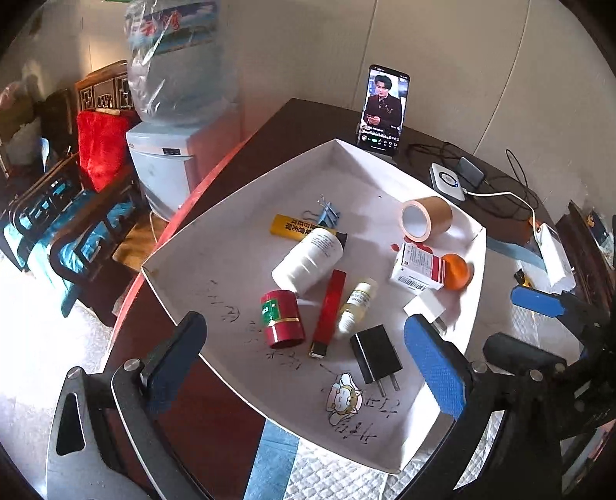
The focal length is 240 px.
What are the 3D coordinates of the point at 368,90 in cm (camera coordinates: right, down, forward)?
(10.2, -26.6, 32.6)

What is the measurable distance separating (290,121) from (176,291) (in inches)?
15.58

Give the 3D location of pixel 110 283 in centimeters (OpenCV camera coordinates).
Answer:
(-70.2, 11.9, 62.8)

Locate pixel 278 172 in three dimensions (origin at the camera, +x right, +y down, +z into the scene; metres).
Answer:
(-0.033, -0.089, 0.262)

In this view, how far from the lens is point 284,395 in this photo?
156mm

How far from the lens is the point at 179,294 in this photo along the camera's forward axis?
19.1cm

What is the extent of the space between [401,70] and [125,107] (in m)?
0.922

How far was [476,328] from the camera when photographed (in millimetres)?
209

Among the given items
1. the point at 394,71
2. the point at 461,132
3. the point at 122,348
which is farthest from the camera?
the point at 461,132

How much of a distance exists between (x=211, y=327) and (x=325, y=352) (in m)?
0.095

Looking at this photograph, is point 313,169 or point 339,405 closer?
point 339,405

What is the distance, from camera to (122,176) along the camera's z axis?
22.85 inches

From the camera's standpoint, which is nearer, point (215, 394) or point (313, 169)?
point (215, 394)

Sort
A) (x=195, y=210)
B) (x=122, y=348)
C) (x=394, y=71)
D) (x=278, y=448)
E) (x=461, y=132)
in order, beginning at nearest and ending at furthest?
(x=278, y=448), (x=122, y=348), (x=195, y=210), (x=394, y=71), (x=461, y=132)

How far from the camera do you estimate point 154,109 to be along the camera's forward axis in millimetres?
404

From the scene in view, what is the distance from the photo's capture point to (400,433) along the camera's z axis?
14.1cm

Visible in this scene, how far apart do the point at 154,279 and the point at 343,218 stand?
211mm

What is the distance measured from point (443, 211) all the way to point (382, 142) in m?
0.184

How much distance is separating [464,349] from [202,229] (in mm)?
254

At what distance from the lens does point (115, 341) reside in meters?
0.153

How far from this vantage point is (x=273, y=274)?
19.5cm

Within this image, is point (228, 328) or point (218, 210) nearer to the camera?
point (228, 328)

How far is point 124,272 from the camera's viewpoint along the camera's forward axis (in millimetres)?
678
